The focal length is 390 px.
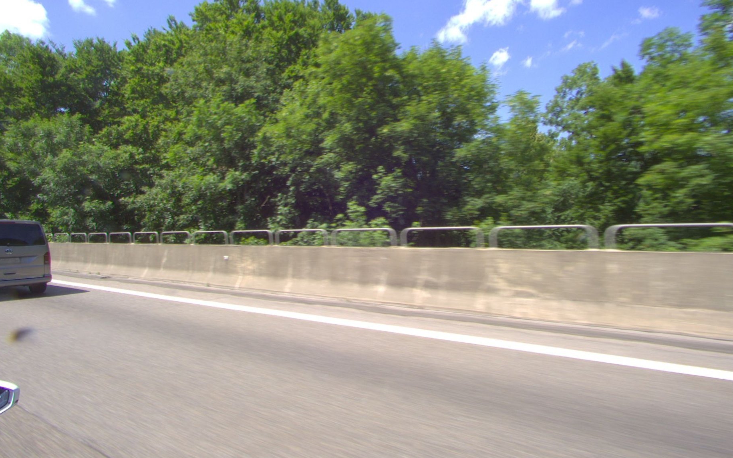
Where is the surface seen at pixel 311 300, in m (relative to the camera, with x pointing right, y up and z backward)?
(-1.24, -1.58, -8.95)

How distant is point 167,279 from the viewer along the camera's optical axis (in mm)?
12813

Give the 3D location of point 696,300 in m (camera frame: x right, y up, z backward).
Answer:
(4.79, -1.01, -5.69)

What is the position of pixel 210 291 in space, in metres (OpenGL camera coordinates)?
(-4.24, -1.64, -10.68)

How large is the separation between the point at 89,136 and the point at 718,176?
37273 millimetres

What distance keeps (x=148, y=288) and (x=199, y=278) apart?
1.41 m

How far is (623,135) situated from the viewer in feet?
50.7

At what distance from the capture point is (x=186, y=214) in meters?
21.3

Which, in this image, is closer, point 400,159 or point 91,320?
point 91,320

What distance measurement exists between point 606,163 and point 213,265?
17522 mm

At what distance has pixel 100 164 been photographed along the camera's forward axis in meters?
27.8

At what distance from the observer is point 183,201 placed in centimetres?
2052

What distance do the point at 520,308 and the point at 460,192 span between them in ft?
26.0

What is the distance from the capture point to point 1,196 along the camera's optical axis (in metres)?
39.1

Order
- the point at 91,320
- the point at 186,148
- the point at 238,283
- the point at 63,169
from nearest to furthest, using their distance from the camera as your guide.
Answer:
the point at 91,320, the point at 238,283, the point at 186,148, the point at 63,169

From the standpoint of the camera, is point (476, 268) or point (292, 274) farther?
point (292, 274)

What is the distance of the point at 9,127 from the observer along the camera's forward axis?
104 ft

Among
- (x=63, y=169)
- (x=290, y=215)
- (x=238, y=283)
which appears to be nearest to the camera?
(x=238, y=283)

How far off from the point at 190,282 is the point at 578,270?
415 inches

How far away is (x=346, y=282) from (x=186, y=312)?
3371mm

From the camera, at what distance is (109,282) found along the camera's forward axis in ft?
42.5

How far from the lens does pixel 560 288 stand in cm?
664

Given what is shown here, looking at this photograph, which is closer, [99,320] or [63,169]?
[99,320]
